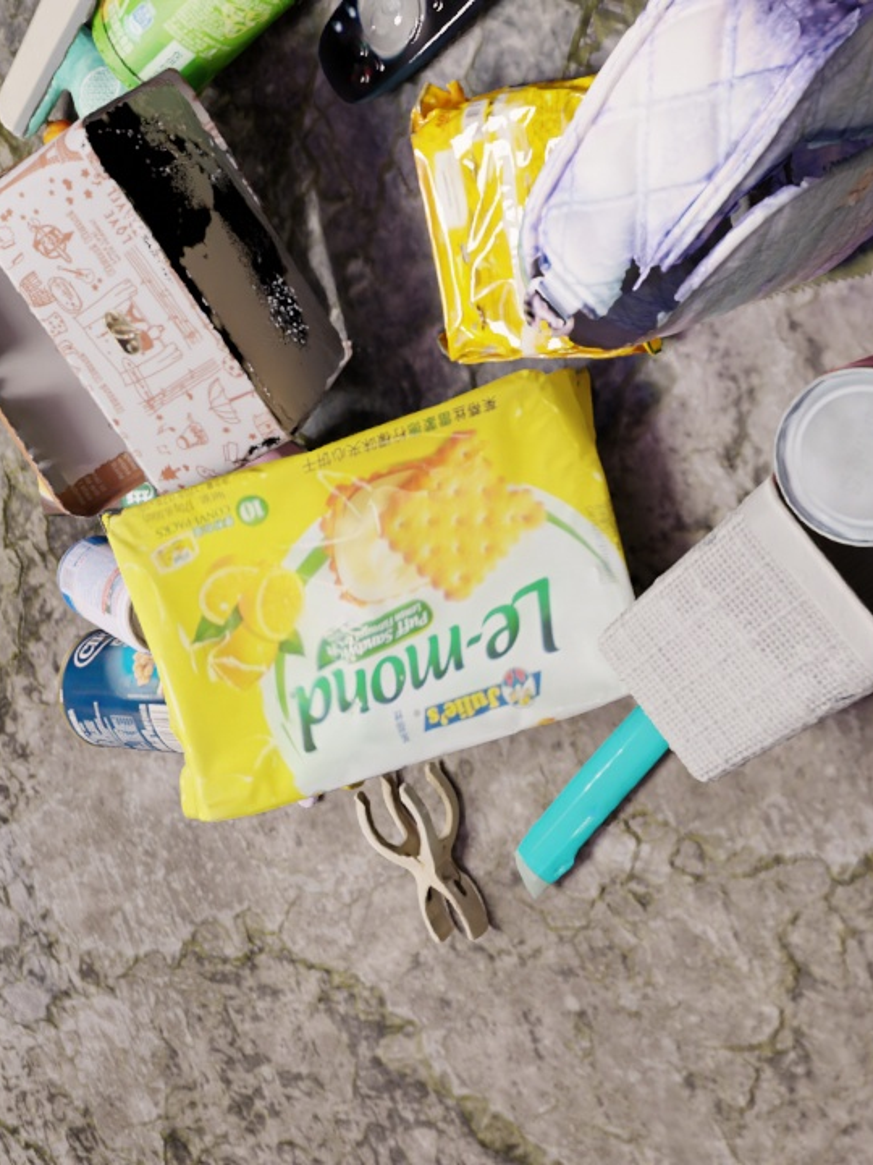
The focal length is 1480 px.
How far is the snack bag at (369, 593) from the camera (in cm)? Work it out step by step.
Opposite edges: (154, 664), (614, 519)
Real span ≈ 22.7 cm
Apparent span = √((614 − 154)² + (664 − 519)²) = 482 px
Distance = focal length × real span / apparent span = 1480 × 22.7 / 482 = 69.7 cm
